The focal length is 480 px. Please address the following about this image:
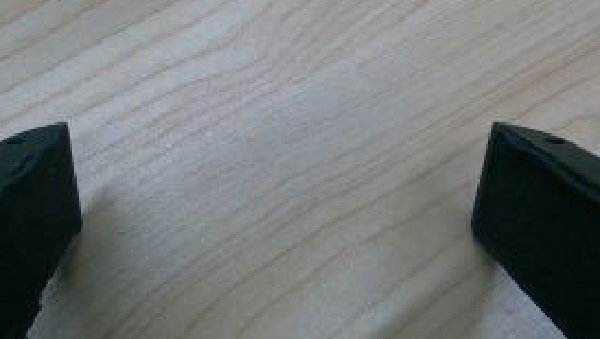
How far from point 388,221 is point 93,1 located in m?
0.095

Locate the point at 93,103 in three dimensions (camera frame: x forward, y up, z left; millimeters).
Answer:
(111, 16, 51)

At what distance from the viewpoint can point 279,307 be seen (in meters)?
0.099

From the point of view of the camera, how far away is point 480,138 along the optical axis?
12.0cm

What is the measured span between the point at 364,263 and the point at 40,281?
0.064m

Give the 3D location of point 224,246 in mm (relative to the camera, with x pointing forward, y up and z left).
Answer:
(103, -17, 17)

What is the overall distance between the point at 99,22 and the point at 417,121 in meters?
0.085

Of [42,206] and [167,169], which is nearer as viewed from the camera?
[42,206]

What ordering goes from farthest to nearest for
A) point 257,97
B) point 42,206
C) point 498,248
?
point 257,97 → point 498,248 → point 42,206

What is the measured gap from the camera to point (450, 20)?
0.434 ft

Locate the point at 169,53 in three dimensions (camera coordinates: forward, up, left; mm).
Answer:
(119, 30, 34)

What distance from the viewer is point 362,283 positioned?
0.103 m

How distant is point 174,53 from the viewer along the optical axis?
0.390 ft

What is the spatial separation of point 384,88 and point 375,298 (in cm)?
5.1

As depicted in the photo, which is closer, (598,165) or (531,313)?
(598,165)

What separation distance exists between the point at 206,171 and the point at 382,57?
0.054 metres

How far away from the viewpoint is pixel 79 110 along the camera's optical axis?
11.0 centimetres

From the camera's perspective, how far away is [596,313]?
0.074 m

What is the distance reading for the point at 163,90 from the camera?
0.114 meters

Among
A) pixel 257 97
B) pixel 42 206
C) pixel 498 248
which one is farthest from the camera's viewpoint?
pixel 257 97

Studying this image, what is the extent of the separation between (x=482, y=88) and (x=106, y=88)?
0.094 m

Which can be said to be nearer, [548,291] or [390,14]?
[548,291]

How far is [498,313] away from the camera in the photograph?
0.104 meters
